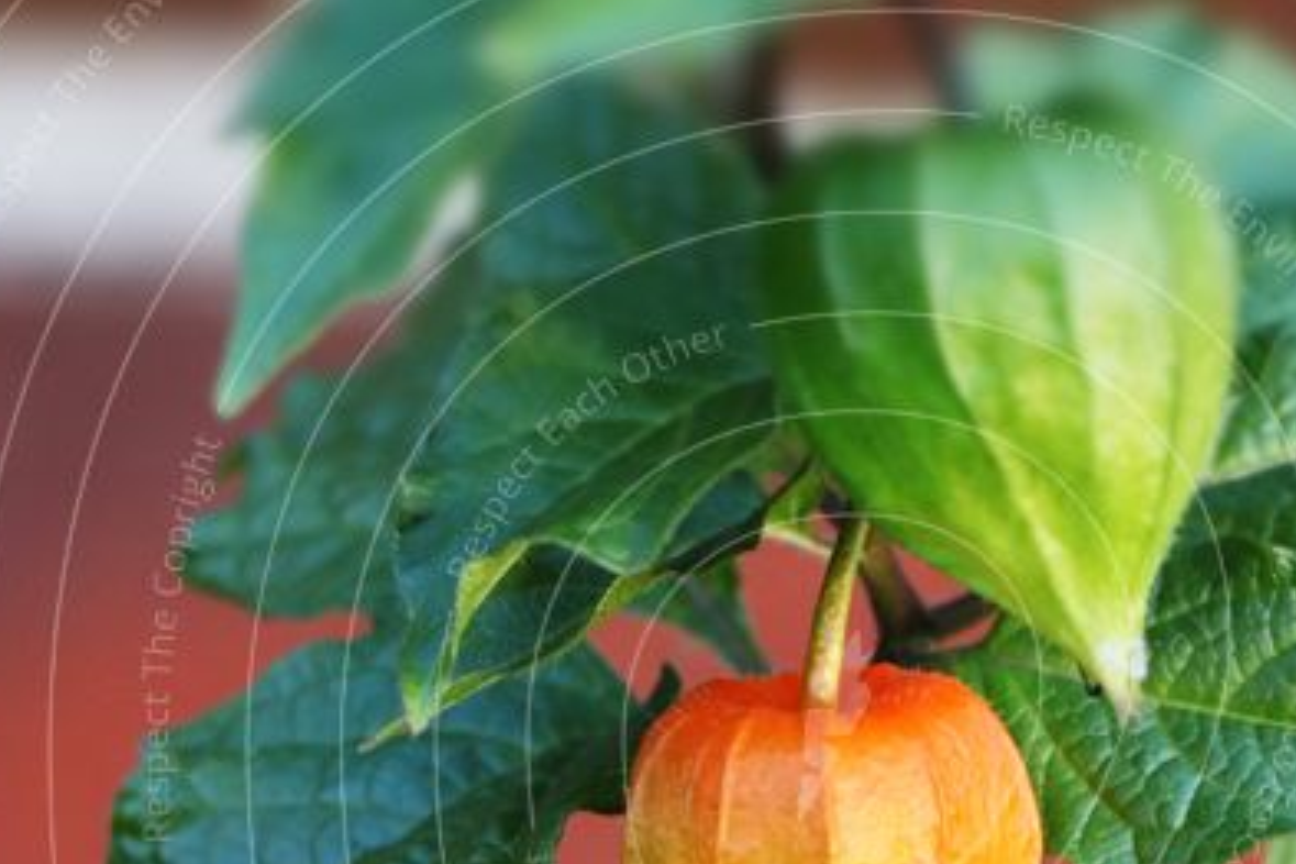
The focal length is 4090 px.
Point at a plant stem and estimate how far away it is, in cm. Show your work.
Pixel: (832, 618)
Edge pixels: (812, 707), (855, 516)
Apparent size = √((855 - 812)² + (707 - 516)²) = 196 px
Physical size ≈ 1.6 cm
Distance = focal length · physical size / apparent size = 4090 · 1.6 / 196 = 33.4 cm
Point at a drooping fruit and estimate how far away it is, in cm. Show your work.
Pixel: (1010, 354)
Edge pixels: (925, 130), (1136, 690)
Apparent size = √((1136 - 925)² + (690 - 130)²) = 598 px
Physical size ≈ 5.0 cm
Distance = focal length · physical size / apparent size = 4090 · 5.0 / 598 = 34.2 cm
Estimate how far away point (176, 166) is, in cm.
44.1
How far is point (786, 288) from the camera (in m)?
0.347
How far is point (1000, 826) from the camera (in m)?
0.347
